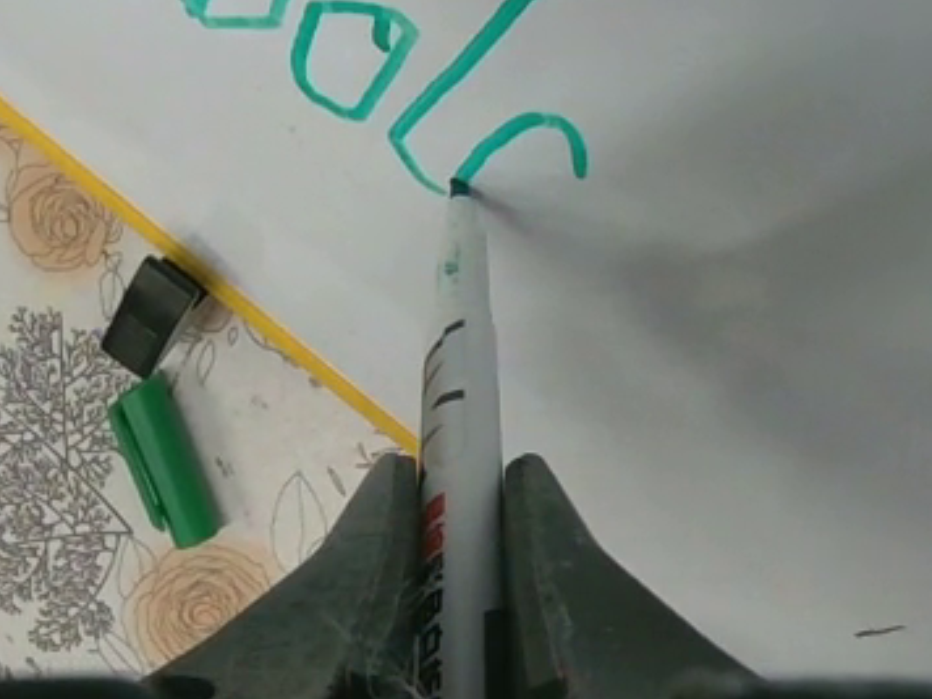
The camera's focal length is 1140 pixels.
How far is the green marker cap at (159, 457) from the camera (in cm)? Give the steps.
True size ≈ 3.9 cm
Opposite edges: (133, 389), (193, 542)
Apparent size = √((193 - 133)² + (542 - 389)²) = 164 px
Distance from the camera = focal length · true size / apparent size = 1140 · 3.9 / 164 = 27.1 cm
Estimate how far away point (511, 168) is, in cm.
17.6
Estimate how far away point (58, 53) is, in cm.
22.2
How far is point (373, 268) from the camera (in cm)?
21.3
